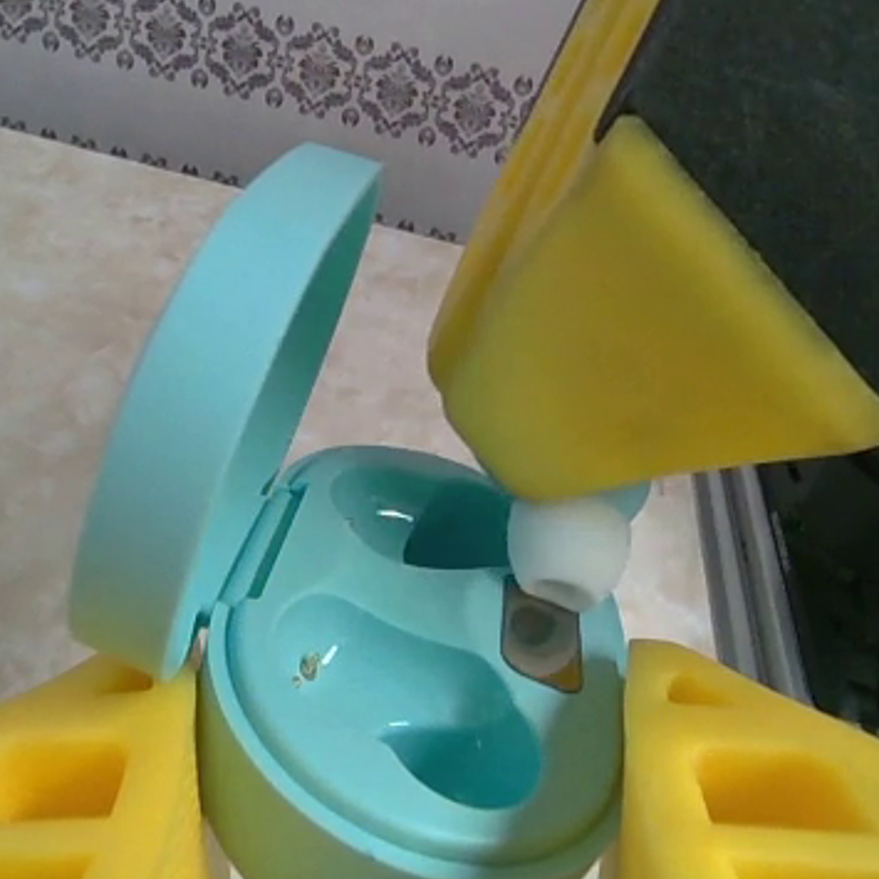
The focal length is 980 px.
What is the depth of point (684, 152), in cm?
7.1
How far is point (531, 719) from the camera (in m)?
0.081
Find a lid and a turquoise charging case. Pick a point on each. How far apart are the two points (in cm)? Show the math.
Lid: pixel (236, 347), depth ≈ 6.6 cm
Turquoise charging case: pixel (397, 781), depth ≈ 7.2 cm
Offset across the image ≈ 3.4 cm
Depth offset = 7.2 - 6.6 = 0.6 cm
Distance = sqrt(offset across the image^2 + depth offset^2) = sqrt(3.4^2 + 0.6^2) = 3.5 cm
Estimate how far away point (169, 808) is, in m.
0.063
